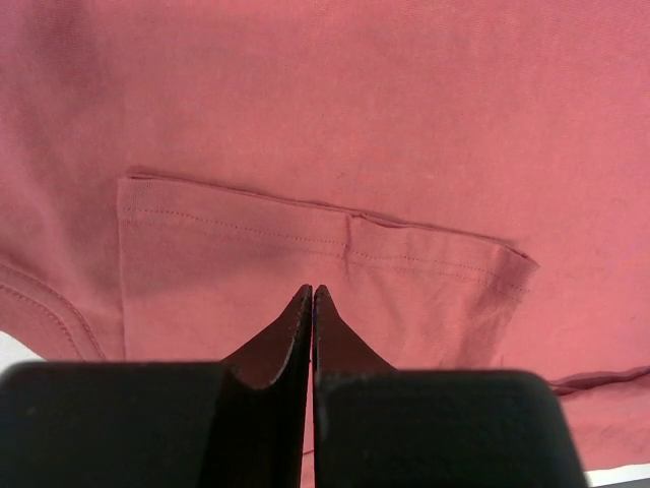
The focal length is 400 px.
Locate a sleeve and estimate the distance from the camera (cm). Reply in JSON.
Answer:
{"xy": [37, 314], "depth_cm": 16.1}

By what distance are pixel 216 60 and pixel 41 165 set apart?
0.07m

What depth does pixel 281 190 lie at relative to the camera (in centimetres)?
16.2

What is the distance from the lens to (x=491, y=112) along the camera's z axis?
16.4 cm

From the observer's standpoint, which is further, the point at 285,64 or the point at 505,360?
the point at 505,360

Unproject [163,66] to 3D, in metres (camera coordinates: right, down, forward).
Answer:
(-0.057, -0.061, 0.133)

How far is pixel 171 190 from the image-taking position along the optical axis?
151mm

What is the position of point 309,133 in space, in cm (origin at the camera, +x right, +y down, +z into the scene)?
(-0.9, -4.4, 15.4)

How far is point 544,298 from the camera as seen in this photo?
0.714ft

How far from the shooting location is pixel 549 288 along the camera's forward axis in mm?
215

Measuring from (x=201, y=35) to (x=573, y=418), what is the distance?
0.32 m

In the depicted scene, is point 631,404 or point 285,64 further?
point 631,404

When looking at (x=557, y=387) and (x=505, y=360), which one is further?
(x=557, y=387)

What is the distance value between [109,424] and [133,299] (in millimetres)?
150

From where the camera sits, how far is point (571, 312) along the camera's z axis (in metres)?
0.23

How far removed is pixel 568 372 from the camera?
251 millimetres

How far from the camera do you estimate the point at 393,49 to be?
14.6 cm

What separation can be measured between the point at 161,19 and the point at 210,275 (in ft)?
0.32
